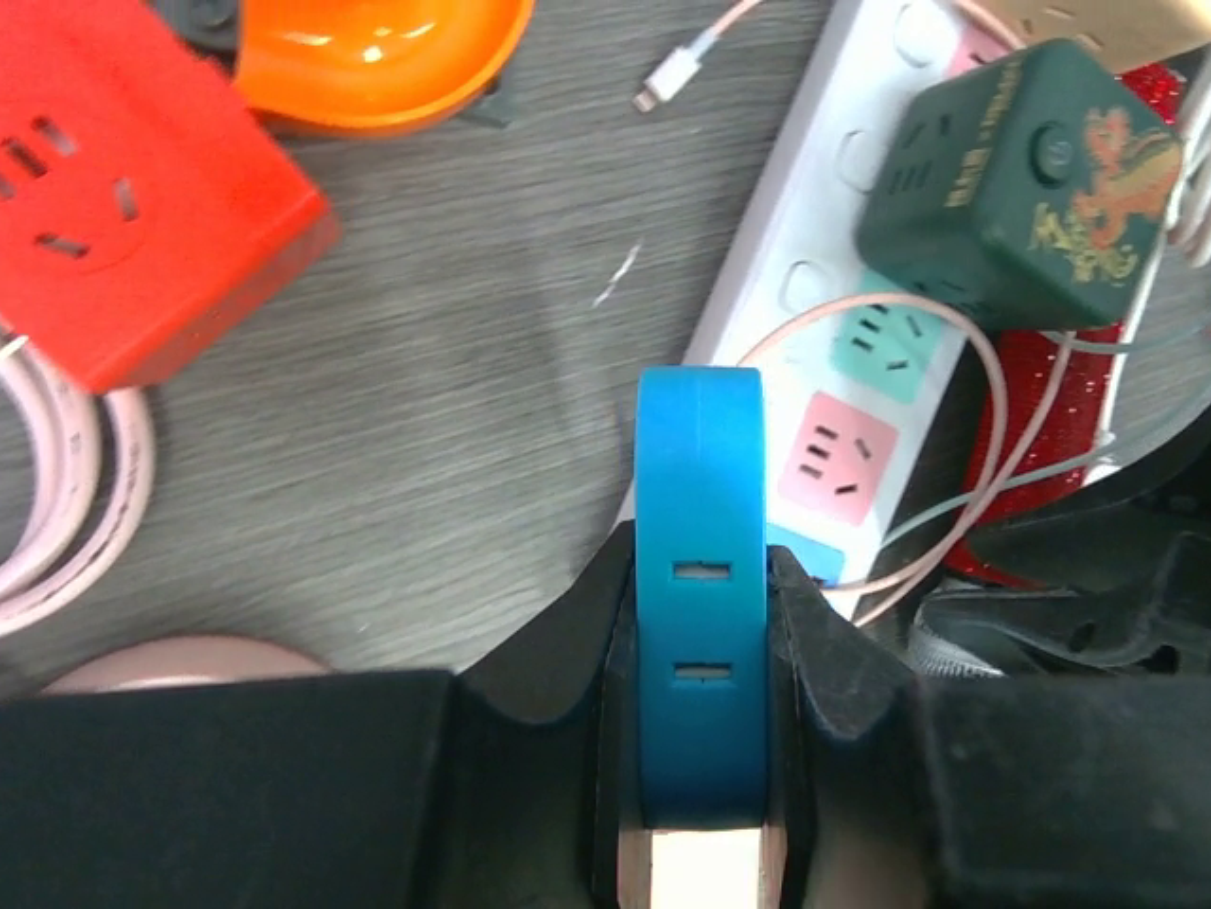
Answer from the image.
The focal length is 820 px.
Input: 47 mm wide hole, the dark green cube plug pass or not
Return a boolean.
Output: False
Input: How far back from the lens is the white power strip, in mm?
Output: 250
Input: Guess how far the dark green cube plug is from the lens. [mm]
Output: 193
